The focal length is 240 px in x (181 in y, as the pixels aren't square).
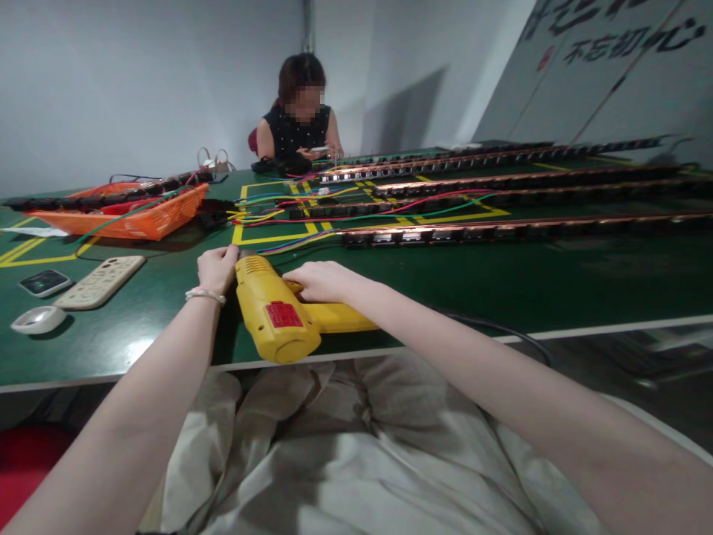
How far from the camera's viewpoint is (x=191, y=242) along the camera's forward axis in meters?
0.47

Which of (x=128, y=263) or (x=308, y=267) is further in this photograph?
(x=128, y=263)

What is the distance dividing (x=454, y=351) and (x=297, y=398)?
27.2 cm

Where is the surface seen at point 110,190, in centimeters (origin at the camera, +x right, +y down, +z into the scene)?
(-76.1, -33.3, 57.8)

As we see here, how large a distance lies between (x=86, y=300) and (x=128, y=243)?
0.24 meters

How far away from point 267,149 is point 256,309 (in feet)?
4.22

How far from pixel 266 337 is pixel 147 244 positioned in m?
0.49

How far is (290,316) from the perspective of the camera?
0.749ft

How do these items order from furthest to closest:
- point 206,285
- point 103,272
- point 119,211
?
point 119,211 > point 103,272 > point 206,285

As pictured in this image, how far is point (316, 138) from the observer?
117.1 cm

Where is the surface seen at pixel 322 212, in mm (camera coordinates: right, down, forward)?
(-81, -179, 588)

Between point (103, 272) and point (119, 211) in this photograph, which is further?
point (119, 211)

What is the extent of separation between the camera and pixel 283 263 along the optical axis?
422mm

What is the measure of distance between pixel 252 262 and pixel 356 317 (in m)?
0.17

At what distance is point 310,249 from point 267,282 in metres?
0.20

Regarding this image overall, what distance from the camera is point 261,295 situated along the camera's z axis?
262mm

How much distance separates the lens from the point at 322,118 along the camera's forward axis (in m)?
1.16

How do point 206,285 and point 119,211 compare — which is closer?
point 206,285

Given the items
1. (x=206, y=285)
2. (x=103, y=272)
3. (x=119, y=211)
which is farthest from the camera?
(x=119, y=211)

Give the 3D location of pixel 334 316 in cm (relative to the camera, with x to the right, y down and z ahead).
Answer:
(-2.4, 7.4, 27.1)

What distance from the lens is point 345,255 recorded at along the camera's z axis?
18.14 inches

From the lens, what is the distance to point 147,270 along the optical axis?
0.37 m

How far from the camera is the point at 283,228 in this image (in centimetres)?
55.3
